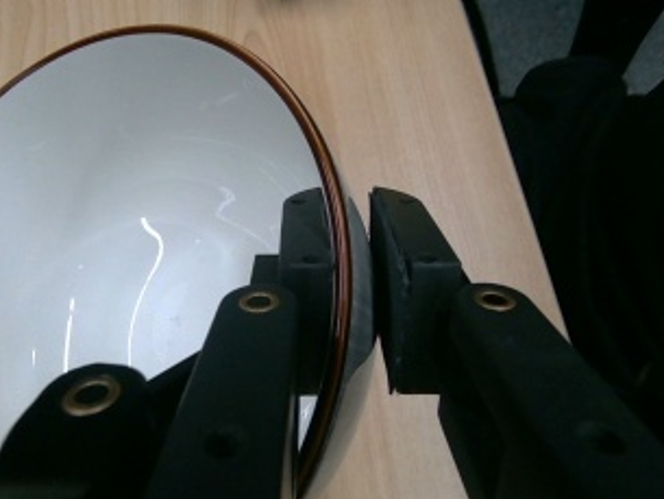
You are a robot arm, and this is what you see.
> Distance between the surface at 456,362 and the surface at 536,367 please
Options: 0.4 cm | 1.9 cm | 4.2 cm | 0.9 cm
1.9 cm
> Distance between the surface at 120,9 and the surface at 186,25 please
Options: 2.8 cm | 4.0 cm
4.0 cm
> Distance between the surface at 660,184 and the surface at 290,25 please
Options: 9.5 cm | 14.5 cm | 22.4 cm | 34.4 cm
22.4 cm
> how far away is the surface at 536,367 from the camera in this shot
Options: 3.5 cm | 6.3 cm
6.3 cm
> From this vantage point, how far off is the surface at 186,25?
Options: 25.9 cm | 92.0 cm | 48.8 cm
25.9 cm
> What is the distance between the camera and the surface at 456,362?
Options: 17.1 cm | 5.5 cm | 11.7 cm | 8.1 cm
8.1 cm
